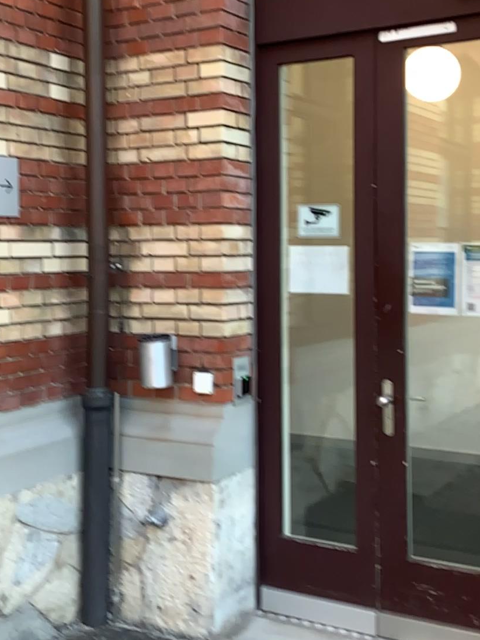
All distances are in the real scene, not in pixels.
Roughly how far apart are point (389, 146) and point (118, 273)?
1350mm

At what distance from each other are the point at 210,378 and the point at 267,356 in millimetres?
355

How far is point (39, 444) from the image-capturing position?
4.06 meters

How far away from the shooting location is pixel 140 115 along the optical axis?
4.10 meters

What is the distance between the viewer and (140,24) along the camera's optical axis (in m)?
4.07

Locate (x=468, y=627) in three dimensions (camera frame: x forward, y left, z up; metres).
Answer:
(3.80, -0.92, -1.23)

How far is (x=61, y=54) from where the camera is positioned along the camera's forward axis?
4.18m

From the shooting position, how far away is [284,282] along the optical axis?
4184mm

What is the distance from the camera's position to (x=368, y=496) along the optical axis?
13.1 feet

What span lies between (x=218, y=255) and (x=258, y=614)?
1580mm

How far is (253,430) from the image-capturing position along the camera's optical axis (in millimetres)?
4223

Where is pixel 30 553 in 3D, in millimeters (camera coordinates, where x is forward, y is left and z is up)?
(4032, 888, -988)

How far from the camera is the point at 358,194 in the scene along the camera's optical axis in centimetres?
390

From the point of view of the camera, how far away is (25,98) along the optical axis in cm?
400

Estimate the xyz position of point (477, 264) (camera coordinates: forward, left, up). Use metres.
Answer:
(3.74, -0.97, 0.23)
